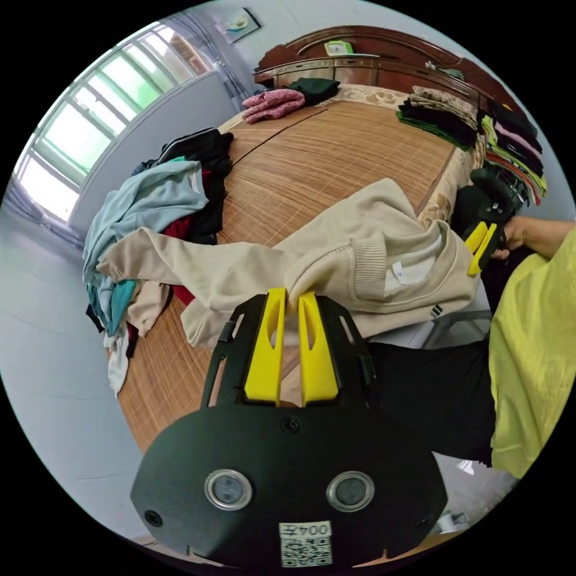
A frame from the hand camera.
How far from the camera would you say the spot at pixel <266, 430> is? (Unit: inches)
2

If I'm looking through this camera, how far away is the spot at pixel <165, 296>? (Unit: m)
0.55

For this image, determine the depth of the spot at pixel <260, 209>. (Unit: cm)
55

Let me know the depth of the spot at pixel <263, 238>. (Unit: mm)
504

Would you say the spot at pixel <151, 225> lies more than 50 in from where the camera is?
No.

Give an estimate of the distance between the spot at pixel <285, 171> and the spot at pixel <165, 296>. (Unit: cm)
68

